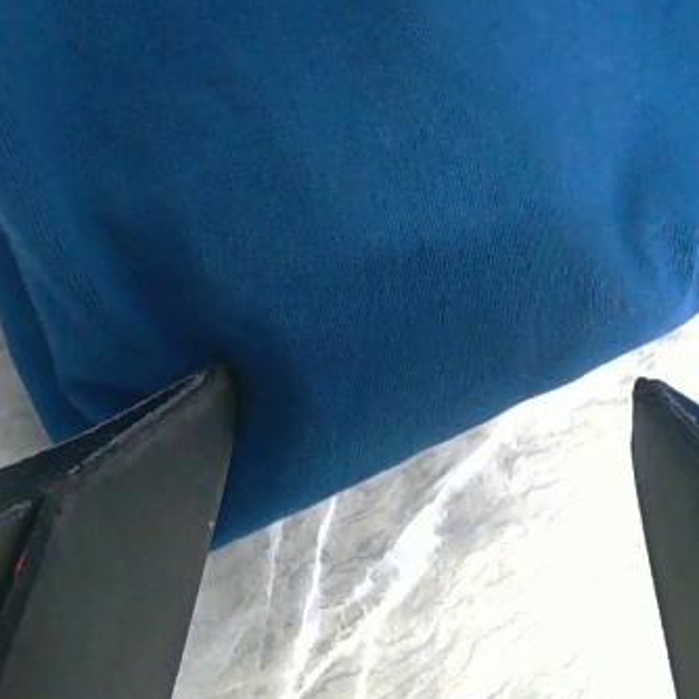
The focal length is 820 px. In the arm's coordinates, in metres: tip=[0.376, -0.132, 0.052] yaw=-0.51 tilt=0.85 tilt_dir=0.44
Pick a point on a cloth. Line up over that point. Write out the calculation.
Cloth: at (386, 101)
Spot straight below the gripper: (399, 376)
Gap right in the picture ≈ -0.001 m
Gap up in the picture ≈ 0.052 m
Picture right, in the arm's axes = (cos(yaw), sin(yaw)) = (cos(-0.51), sin(-0.51)) = (0.873, -0.488)
Picture up, in the arm's axes = (-sin(yaw), cos(yaw)) = (0.488, 0.873)
Move = gap right · picture right + gap up · picture up = -0.001 · (0.873, -0.488) + 0.052 · (0.488, 0.873) = (0.025, 0.046) m
New position = tip + move = (0.376, -0.132) + (0.025, 0.046) = (0.401, -0.086) m
Distance to move = √(0.025² + 0.046²) = 0.052 m
Lined up to begin with (within 0.02 m)? 0.052 ≥ 0.02, so no
